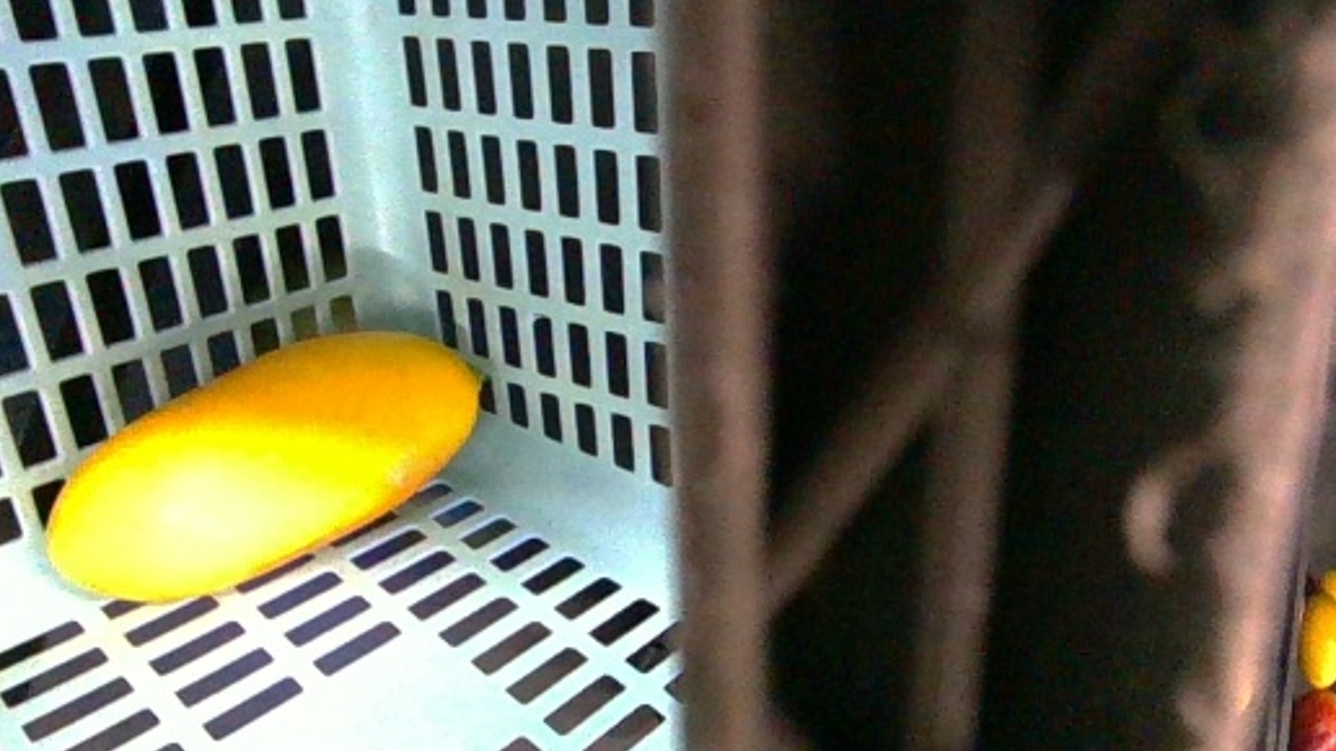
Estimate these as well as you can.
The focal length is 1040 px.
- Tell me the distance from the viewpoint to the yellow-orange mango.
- 26.9 cm
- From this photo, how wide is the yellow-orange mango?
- 5.3 cm
